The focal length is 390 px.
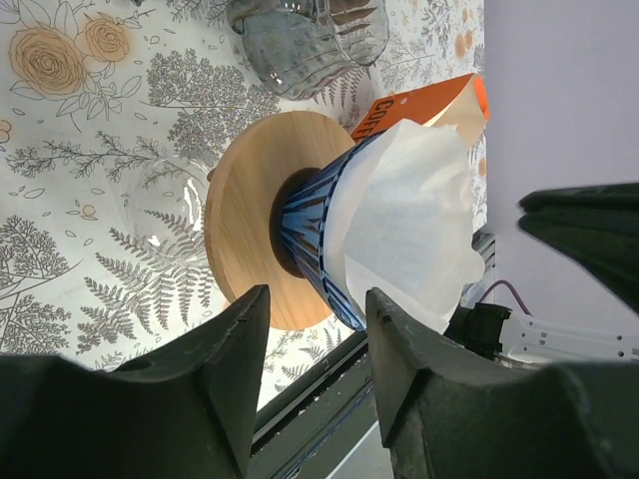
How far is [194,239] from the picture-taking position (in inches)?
12.75

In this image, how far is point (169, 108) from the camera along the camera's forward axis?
295mm

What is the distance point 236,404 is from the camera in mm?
98

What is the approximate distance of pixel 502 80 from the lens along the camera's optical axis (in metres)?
0.744

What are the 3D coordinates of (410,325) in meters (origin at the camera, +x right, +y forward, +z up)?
(0.023, 0.101, -0.021)

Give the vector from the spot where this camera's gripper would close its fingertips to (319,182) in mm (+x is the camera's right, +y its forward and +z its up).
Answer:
(1, 14, 45)

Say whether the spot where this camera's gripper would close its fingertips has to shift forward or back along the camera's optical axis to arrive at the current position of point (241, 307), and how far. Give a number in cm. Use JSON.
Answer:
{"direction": "back", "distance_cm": 3.4}

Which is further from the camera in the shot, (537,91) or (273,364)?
(537,91)

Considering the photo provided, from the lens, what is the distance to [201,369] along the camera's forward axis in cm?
7.1

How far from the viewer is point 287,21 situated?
29.2 centimetres

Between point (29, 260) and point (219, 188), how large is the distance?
15.7 cm

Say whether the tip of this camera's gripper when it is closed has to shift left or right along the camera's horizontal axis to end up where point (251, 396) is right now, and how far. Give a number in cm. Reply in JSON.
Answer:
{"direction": "left", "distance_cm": 2.0}

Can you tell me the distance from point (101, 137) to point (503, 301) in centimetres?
90.3

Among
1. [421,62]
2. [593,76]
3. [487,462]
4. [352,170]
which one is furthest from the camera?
[593,76]

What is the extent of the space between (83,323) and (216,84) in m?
0.211

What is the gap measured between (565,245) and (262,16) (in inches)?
10.63

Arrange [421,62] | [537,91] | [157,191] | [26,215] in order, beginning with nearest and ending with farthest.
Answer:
[26,215] < [157,191] < [421,62] < [537,91]

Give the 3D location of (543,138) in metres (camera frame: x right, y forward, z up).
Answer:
(0.425, 0.737, 0.201)

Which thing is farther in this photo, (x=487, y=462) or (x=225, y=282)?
(x=225, y=282)

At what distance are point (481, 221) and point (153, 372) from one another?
32.83 inches

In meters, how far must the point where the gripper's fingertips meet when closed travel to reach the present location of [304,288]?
0.069

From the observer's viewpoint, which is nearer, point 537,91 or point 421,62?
point 421,62

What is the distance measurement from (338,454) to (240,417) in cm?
47.3

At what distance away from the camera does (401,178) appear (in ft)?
0.499

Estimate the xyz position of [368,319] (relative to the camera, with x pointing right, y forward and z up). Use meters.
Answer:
(0.018, 0.145, -0.029)

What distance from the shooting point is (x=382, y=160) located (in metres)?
0.140

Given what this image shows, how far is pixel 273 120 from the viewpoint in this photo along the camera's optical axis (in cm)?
18.8
